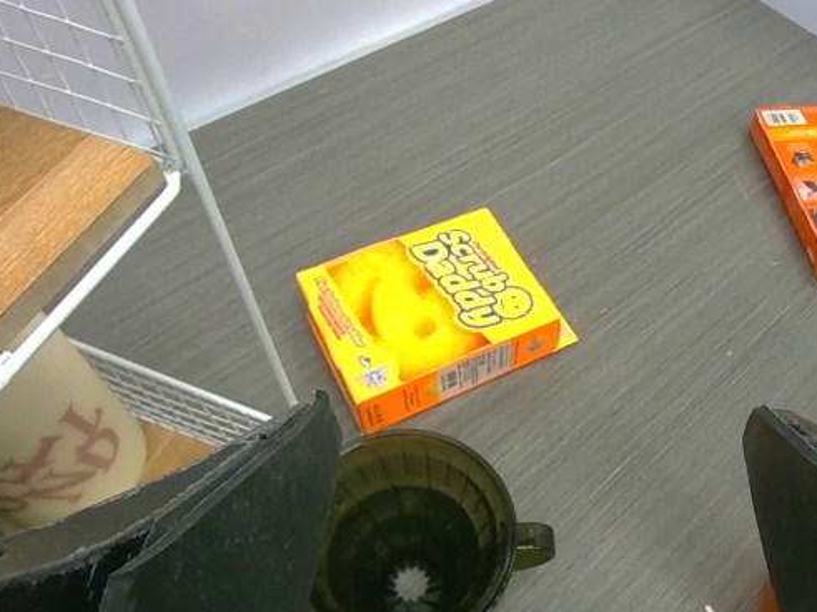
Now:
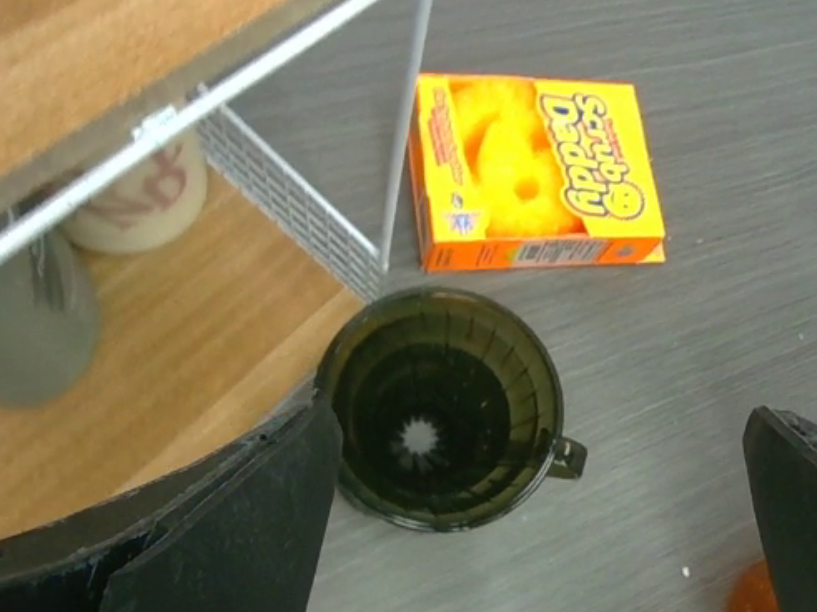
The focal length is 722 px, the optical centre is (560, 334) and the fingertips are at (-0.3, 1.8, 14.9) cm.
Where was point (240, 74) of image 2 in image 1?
[59, 307]
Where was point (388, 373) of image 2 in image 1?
[352, 535]
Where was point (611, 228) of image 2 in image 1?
[510, 329]
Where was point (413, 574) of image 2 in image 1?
out of view
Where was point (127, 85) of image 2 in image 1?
out of view
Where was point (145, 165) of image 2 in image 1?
[69, 434]
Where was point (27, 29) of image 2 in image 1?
out of view
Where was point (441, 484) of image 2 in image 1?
out of view
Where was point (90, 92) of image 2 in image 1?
out of view
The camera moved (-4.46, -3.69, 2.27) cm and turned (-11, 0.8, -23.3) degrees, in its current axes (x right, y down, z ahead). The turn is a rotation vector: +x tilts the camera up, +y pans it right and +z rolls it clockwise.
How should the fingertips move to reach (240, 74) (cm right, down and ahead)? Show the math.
Same point in image 1: (59, 307)
Lens distortion: small
Without the rotation = (59, 307) rotated by (11, -0.8, 23.3) degrees = (100, -46)
Disparity in x = 100 - 240 = -140 px
Pixels from centre = 100 - 560 = -460 px
Depth = (focal length × move right - pixels from centre × move ahead) / disparity = (722 × (-4.46) - (-460) × 2.27) / (-140) = (-3220.12 - (-1044.2)) / (-140) = -2175.92 / (-140) = 15.5 cm
Right of the camera = (x - centre x) × depth / focal length = (240 - 560) × 15.5 / 722 = -6.9 cm
Down from the camera = (y - centre y) × depth / focal length = (74 - 334) × 15.5 / 722 = -5.6 cm
From the fingertips = (right, down, depth) - fingertips = (-6.9, -5.6, 15.5) - (-0.3, 1.8, 14.9) = (-6.6, -7.4, 0.6) cm
If I closed now, would that point be between the fingertips? no
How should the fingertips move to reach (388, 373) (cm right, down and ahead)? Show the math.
Same point in image 1: (352, 535)
Lens distortion: small
Without the rotation = (352, 535) rotated by (11, -0.8, 23.3) degrees = (312, 298)
Disparity in x = 312 - 388 = -76 px
Pixels from centre = 312 - 560 = -248 px
Depth = (focal length × move right - pixels from centre × move ahead) / disparity = (722 × (-4.46) - (-248) × 2.27) / (-76) = (-3220.12 - (-562.96)) / (-76) = -2657.16 / (-76) = 35.0 cm
Right of the camera = (x - centre x) × depth / focal length = (388 - 560) × 35.0 / 722 = -8.3 cm
Down from the camera = (y - centre y) × depth / focal length = (373 - 334) × 35.0 / 722 = 1.9 cm
From the fingertips = (right, down, depth) - fingertips = (-8.3, 1.9, 35.0) - (-0.3, 1.8, 14.9) = (-8.0, 0.1, 20.1) cm
If I closed now, would that point be between the fingertips? no
